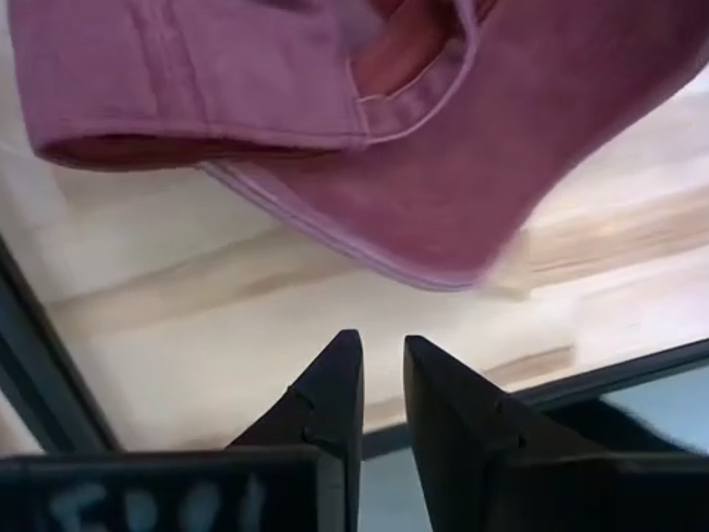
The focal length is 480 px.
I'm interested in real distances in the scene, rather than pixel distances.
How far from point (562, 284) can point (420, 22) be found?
172 millimetres

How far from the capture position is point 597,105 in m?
0.20

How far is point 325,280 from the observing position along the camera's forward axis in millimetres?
245

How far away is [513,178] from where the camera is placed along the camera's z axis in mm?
214

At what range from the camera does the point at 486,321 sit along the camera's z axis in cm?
28.2

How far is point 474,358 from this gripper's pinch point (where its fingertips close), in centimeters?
20.0

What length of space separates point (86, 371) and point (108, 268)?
63 millimetres

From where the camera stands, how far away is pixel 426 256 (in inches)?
8.01

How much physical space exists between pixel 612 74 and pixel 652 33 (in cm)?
1.8

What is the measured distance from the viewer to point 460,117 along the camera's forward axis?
19.4 cm

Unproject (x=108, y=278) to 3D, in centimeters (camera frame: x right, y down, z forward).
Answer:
(-11.5, 0.6, 22.0)

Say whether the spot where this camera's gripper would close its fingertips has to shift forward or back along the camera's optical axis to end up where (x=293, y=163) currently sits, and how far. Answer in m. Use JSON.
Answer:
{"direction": "forward", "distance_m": 0.056}

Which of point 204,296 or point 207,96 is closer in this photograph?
point 207,96

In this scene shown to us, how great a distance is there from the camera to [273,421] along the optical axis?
0.07 metres

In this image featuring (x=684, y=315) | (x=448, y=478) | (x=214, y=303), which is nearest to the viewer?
(x=448, y=478)

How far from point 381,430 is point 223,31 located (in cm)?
24.6

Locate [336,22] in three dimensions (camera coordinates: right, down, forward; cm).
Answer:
(-0.7, -8.5, 16.6)

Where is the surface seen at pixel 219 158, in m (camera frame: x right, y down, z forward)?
(-0.042, -0.033, 0.147)

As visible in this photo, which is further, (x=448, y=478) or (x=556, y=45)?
(x=556, y=45)

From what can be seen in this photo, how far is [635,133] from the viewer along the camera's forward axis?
24.2 centimetres

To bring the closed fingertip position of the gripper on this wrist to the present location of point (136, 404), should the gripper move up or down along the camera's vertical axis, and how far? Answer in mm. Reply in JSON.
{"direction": "down", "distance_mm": 56}

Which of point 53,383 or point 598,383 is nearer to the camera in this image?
point 53,383

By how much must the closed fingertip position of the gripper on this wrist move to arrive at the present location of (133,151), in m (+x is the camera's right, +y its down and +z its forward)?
(-0.071, -0.053, 0.025)

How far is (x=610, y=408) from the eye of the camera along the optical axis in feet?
1.12

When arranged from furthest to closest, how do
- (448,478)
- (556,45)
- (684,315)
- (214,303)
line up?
(684,315)
(214,303)
(556,45)
(448,478)

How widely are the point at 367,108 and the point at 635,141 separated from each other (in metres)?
0.15

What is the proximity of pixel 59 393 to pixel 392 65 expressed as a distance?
0.22 meters
